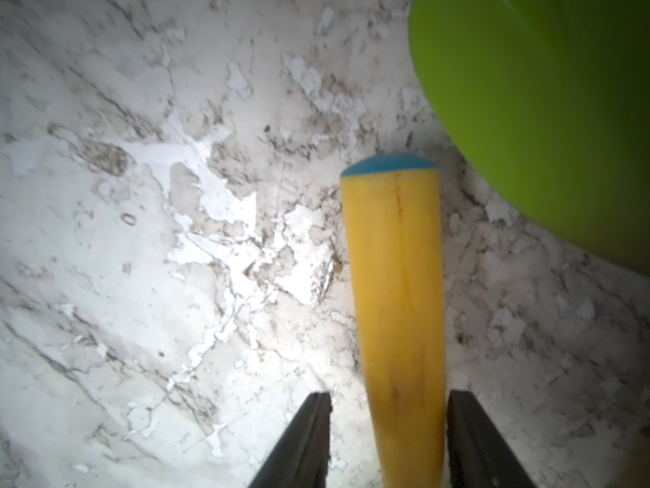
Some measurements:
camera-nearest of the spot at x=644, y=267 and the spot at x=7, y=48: The spot at x=644, y=267.
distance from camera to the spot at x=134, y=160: 0.116 m.
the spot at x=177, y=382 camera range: 0.136 m.
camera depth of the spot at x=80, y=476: 0.163 m.
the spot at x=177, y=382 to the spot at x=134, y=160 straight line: 0.076 m.
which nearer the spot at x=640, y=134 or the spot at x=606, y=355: The spot at x=640, y=134.
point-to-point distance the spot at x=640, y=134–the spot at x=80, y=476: 0.233 m.
